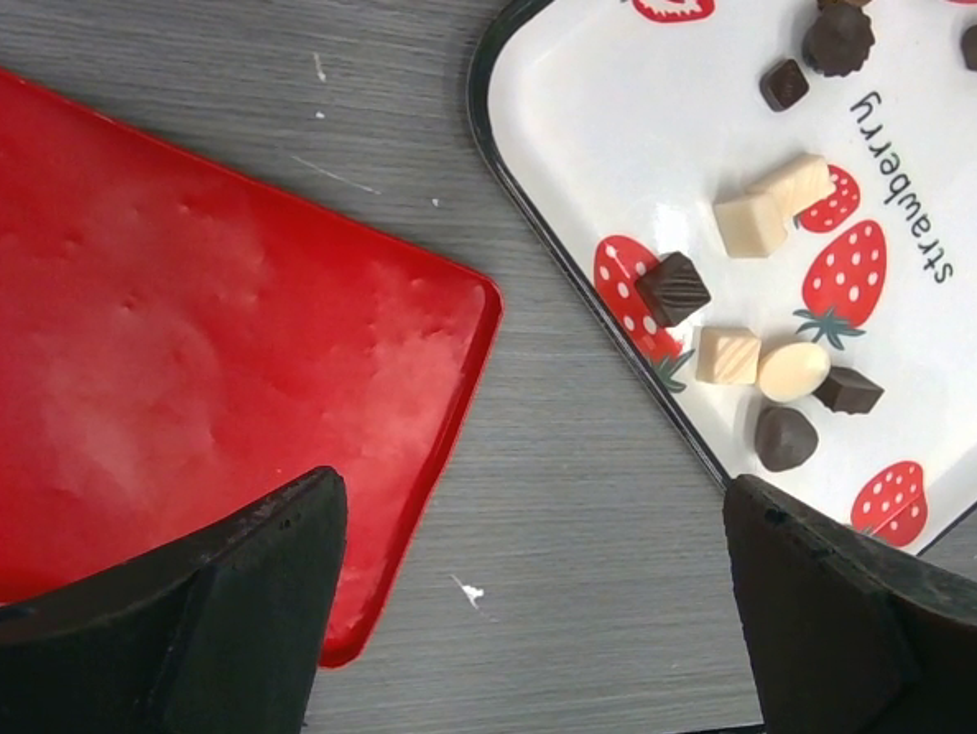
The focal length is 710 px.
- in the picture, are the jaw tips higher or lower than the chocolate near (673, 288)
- lower
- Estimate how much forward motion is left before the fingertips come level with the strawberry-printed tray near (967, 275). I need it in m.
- 0.209 meters
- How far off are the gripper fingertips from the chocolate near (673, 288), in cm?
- 19.4 centimeters
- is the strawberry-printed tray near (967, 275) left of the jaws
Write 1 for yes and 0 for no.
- 0
